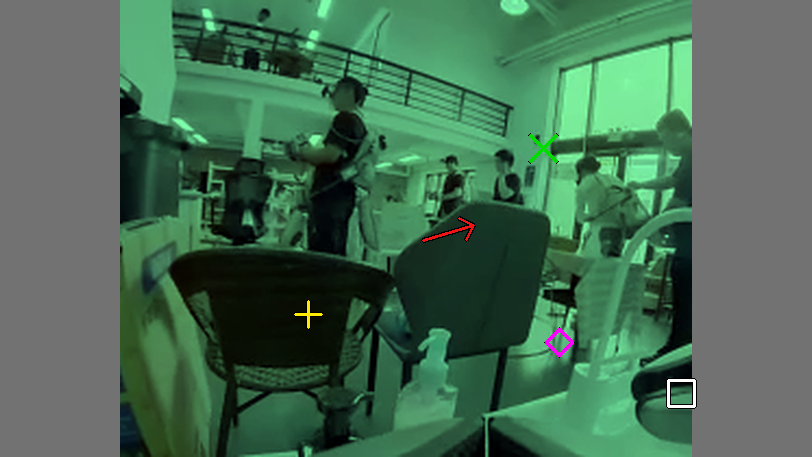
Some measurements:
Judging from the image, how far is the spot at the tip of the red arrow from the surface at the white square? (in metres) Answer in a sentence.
The surface at the white square lies at a distance from the spot at the tip of the red arrow of about 0.595 m.
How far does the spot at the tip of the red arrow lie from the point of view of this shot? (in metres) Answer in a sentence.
In this image, the depth of the spot at the tip of the red arrow is roughly 0.712 m.
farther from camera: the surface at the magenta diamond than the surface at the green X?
No
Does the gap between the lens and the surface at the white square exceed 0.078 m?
Yes
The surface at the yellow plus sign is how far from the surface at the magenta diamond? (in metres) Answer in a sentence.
Measured in 3D, the distance from the surface at the magenta diamond to the surface at the yellow plus sign is 2.107 m.
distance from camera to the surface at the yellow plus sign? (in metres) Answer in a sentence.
The camera sees the surface at the yellow plus sign at a depth of 0.648 m.
